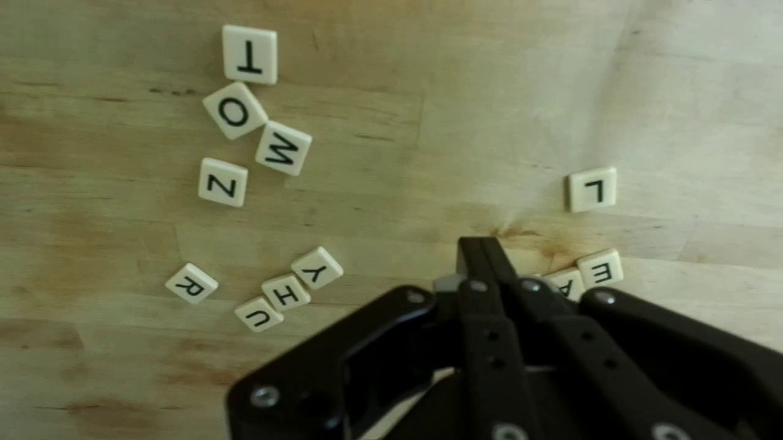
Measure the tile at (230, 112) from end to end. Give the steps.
Actual size ≈ 2.0 cm
Endpoints: (215, 122), (256, 98)
Size in pixels = √((256 − 215)² + (122 − 98)²) = 48 px
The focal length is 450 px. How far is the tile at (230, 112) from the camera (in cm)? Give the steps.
Distance = focal length × actual size ÷ size in pixels = 450 × 2.0 ÷ 48 = 18.8 cm
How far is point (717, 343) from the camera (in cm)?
10.1
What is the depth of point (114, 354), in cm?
25.5
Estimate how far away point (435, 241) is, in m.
0.213
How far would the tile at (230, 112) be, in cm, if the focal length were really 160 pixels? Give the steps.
Distance = focal length × actual size ÷ size in pixels = 160 × 2.0 ÷ 48 = 6.7 cm
